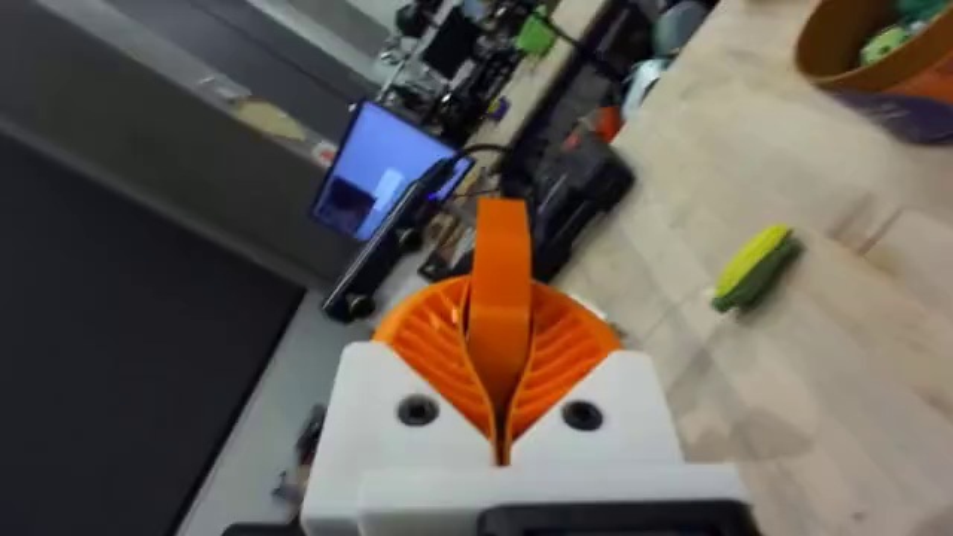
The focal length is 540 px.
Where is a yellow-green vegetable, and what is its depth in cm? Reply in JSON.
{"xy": [755, 264], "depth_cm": 45.9}
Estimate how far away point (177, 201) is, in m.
3.240
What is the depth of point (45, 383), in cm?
217.8
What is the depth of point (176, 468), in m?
2.260
